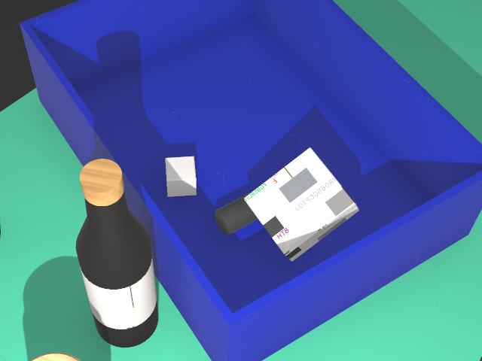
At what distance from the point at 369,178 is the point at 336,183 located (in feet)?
0.384

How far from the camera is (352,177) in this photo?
84.6 cm

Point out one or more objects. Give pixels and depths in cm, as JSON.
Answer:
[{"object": "bottle", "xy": [116, 259], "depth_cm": 60.3}]

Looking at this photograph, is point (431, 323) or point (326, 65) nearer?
point (431, 323)

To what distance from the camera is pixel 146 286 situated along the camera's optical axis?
65.6cm

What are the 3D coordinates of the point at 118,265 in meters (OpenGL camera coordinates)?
(-0.096, -0.067, -0.607)

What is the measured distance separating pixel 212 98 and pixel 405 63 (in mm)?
246

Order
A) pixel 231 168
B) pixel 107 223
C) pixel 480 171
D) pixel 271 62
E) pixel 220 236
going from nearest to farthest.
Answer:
1. pixel 107 223
2. pixel 480 171
3. pixel 220 236
4. pixel 231 168
5. pixel 271 62

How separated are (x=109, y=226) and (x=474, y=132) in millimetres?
490

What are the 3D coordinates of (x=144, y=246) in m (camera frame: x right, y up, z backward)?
(-0.077, -0.052, -0.619)

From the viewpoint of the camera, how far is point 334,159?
85.9 centimetres

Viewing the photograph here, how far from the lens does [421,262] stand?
0.787m

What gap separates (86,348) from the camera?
722mm

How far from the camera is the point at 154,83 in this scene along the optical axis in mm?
915

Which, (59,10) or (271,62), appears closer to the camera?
(59,10)

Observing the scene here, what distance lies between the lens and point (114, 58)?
2.970 ft

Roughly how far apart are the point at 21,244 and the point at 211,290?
0.253 metres

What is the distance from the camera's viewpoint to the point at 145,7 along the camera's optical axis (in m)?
0.876
